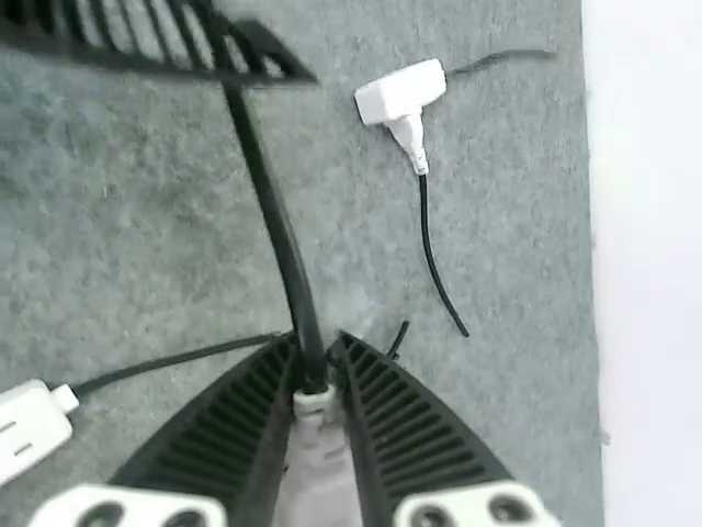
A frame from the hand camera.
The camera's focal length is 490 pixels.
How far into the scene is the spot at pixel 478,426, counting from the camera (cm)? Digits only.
37.0
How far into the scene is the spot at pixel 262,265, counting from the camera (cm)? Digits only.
26.9
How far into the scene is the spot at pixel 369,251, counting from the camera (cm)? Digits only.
30.4
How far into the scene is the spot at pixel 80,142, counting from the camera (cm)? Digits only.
21.9
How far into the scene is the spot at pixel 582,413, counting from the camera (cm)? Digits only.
43.7
